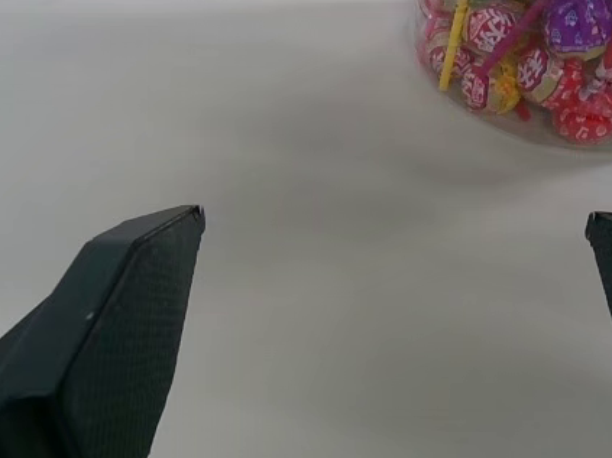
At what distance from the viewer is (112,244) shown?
0.077 meters

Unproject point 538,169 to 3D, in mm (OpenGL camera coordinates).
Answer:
(93, 24, -219)

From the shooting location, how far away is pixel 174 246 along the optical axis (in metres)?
0.089

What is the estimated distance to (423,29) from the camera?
0.788ft

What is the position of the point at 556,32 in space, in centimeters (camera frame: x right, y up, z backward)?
(8.5, 6.7, -18.2)

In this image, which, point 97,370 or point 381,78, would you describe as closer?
point 97,370

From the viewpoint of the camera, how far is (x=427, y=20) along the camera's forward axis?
9.15 inches

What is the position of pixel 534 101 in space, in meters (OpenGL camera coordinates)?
(0.086, 0.048, -0.205)

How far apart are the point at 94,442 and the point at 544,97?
19.0cm

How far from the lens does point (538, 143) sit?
221 millimetres

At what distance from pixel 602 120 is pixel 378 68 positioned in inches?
3.89

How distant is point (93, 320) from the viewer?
0.213 feet

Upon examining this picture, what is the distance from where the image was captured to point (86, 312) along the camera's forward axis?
0.066 metres

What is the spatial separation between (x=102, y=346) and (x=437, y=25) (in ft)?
0.659

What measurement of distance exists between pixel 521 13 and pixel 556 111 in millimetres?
40

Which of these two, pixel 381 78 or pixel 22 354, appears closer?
pixel 22 354

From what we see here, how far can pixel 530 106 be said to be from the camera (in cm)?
20.9

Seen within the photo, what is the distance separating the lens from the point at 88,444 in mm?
64

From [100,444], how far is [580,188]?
7.85 inches

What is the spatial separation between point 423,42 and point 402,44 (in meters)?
0.024
